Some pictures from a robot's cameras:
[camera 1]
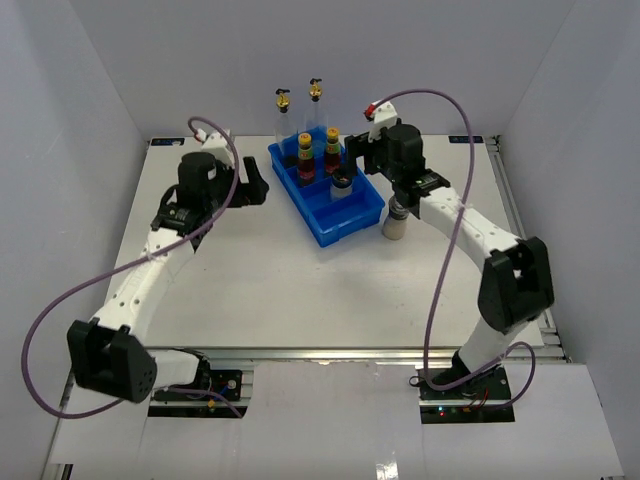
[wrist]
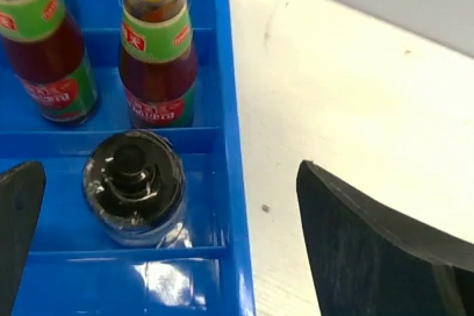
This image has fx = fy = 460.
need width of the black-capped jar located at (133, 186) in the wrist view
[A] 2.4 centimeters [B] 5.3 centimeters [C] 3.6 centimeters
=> [B]
